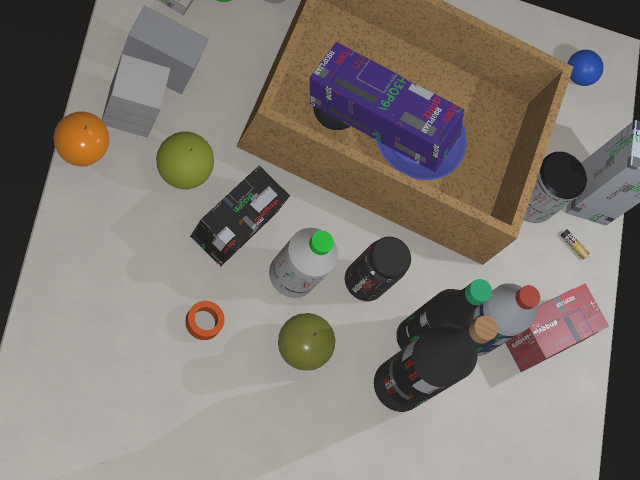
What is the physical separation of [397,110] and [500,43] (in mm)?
254

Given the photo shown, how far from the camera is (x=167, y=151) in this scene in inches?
72.67

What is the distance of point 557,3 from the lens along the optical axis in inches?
126.80

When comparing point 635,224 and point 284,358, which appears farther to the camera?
point 635,224

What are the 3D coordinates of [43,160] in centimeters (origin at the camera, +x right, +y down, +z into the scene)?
(-55.0, -15.8, 271.7)

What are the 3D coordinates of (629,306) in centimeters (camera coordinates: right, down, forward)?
(68.1, 14.6, 300.7)

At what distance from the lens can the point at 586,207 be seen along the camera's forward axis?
2043 mm

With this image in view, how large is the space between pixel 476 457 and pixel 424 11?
25.55 inches

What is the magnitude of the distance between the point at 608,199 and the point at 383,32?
0.42 m

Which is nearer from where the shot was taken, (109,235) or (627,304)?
(109,235)

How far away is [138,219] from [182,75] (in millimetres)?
211

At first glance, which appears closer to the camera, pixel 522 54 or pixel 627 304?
pixel 522 54

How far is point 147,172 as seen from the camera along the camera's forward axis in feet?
6.22

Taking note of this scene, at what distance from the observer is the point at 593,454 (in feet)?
6.42

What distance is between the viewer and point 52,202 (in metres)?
1.84

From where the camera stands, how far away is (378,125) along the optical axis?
1869mm

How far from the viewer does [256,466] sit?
180.4 centimetres
